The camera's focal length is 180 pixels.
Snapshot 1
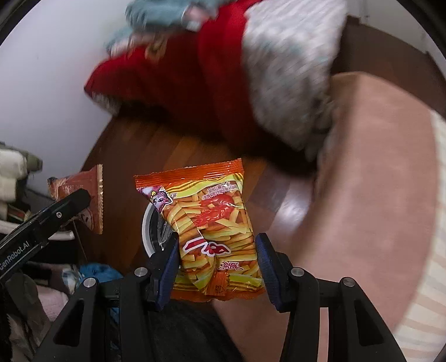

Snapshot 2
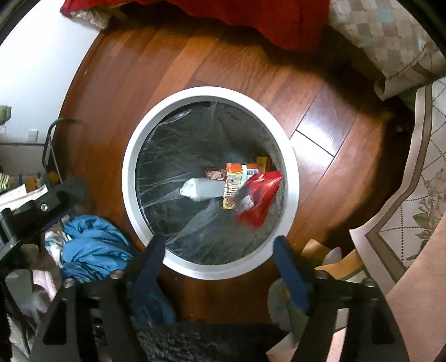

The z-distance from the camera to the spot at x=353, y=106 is 33.7cm.
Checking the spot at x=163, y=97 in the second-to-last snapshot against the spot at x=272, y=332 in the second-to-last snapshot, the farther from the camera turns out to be the spot at x=163, y=97 in the second-to-last snapshot.
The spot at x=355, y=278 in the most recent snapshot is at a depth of 16.8cm.
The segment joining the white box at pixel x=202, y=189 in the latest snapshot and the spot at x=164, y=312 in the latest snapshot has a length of 44.4cm.
